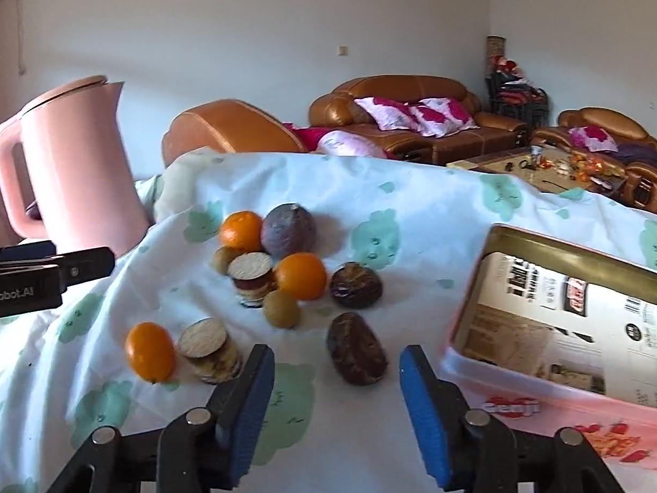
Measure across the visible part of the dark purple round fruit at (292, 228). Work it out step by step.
True size ≈ 5.0 cm
Edge pixels: (260, 236), (315, 223)
Size in the image = √((315 - 260)² + (236 - 223)²) = 57 px
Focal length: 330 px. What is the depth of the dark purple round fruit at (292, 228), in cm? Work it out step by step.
Distance = focal length × true size / size in the image = 330 × 5.0 / 57 = 28.9 cm
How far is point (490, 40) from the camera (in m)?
3.38
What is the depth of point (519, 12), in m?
2.84
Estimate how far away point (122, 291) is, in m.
0.24
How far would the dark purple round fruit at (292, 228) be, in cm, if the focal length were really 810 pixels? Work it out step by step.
Distance = focal length × true size / size in the image = 810 × 5.0 / 57 = 71.1 cm
